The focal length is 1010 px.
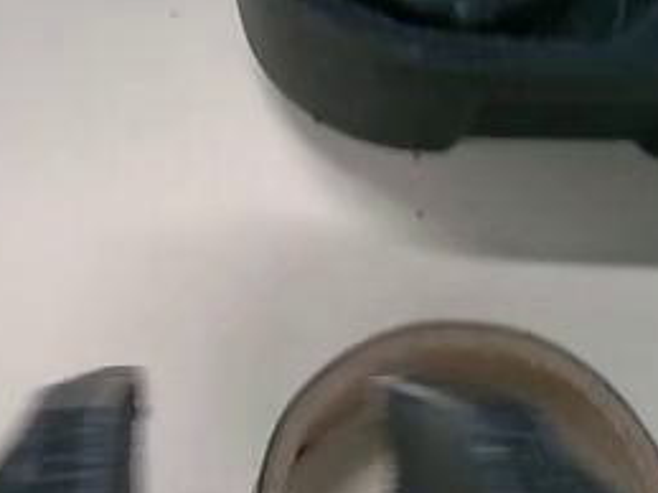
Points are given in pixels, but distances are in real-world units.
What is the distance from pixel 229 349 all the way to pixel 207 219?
2.1cm

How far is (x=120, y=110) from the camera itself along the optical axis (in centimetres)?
15.3

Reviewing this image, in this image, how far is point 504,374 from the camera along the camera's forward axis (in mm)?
139

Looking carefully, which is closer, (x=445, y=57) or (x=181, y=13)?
(x=445, y=57)

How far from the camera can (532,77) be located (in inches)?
5.25

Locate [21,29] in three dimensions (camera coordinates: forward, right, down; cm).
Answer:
(15.7, -4.8, -3.4)

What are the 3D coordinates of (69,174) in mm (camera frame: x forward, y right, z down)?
(147, -38, -11)

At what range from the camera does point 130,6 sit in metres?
0.162

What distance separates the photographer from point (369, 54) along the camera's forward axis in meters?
0.133

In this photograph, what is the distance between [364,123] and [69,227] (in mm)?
45

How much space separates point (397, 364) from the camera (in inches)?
5.24

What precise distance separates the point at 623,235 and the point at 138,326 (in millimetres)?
72

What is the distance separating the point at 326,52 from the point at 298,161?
21 mm

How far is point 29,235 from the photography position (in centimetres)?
14.1

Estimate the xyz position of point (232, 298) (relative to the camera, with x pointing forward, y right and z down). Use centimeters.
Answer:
(14.1, -1.4, 0.7)

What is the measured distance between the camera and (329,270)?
0.146 metres

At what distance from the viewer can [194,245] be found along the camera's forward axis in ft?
0.474

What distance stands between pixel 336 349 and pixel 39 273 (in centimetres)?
4.3

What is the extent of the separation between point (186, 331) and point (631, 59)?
6.7 centimetres
